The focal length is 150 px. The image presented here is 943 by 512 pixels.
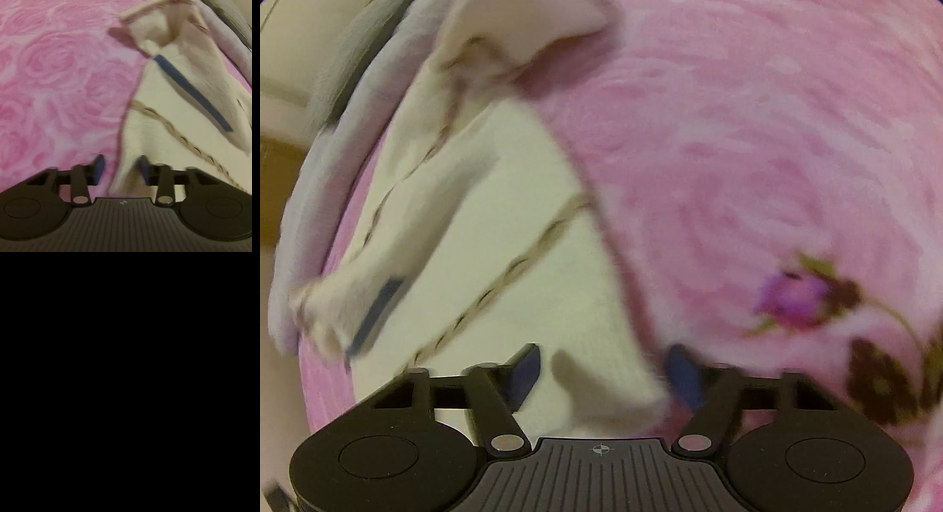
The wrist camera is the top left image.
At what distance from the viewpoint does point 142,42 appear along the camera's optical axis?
23.0 centimetres

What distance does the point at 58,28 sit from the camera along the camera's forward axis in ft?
0.616

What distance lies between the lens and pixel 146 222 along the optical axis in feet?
0.157

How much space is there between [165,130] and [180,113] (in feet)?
0.133

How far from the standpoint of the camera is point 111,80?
0.195 m

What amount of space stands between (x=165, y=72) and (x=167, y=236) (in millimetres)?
217

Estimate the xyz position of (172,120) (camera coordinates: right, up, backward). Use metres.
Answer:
(0.063, 0.007, -0.187)

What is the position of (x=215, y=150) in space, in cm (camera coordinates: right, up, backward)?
(14.4, -3.9, -19.8)

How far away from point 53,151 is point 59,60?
125 millimetres

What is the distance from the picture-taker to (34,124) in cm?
13.4

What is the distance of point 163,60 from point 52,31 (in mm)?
193

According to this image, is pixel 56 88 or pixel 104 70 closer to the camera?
pixel 56 88

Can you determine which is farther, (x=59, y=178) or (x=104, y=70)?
(x=104, y=70)

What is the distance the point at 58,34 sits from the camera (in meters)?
0.184

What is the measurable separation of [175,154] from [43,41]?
25.4 centimetres

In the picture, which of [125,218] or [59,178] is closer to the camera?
[125,218]

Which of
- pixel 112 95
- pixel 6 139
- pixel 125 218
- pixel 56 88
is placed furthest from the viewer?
pixel 112 95

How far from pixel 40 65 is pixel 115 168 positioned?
0.164 m

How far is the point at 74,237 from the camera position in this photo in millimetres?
38

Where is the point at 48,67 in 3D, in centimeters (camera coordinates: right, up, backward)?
(-10.3, 7.8, -16.1)

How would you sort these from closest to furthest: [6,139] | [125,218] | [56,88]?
[125,218]
[6,139]
[56,88]

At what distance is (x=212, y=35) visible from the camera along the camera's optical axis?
1.373ft

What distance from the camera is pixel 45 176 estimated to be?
7.9 cm
